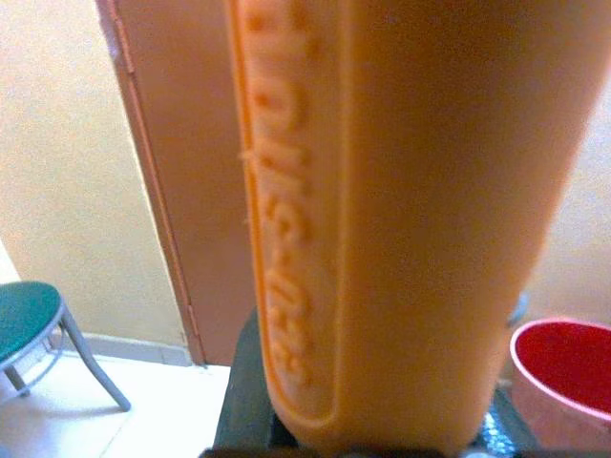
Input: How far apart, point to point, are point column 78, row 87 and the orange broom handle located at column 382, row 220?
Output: 99.3 centimeters
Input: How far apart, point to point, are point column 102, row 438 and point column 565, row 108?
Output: 118.0 centimeters
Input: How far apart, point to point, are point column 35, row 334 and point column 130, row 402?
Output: 38.7 centimeters
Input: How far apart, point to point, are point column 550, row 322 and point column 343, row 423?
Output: 94.1 centimeters
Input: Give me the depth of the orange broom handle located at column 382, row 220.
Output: 4.8 centimeters
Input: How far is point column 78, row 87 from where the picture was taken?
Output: 83.6 centimeters
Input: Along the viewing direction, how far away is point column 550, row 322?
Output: 83.2 centimeters
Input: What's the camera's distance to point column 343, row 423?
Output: 6.3 centimeters
